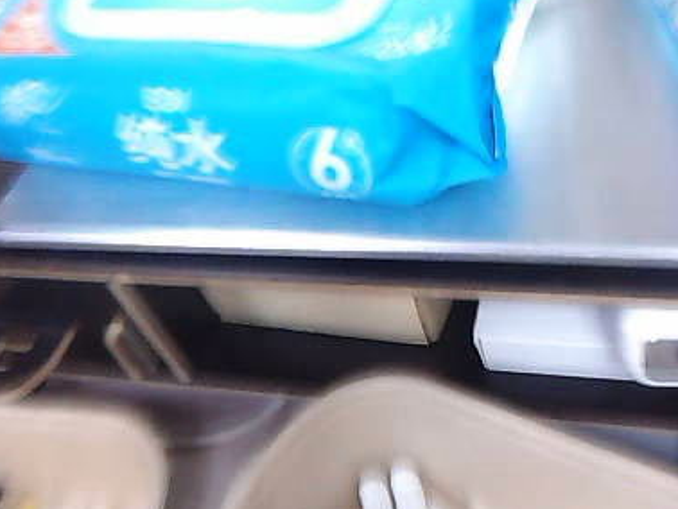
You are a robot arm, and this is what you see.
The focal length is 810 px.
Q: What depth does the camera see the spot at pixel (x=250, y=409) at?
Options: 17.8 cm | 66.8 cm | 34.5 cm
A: 34.5 cm
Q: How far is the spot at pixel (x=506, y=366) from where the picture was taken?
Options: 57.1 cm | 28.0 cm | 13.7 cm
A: 28.0 cm
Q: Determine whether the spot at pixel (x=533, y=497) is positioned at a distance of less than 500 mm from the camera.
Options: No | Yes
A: Yes
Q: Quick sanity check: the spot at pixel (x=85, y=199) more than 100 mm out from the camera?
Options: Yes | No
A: Yes
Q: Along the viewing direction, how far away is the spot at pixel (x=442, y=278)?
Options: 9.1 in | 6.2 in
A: 9.1 in
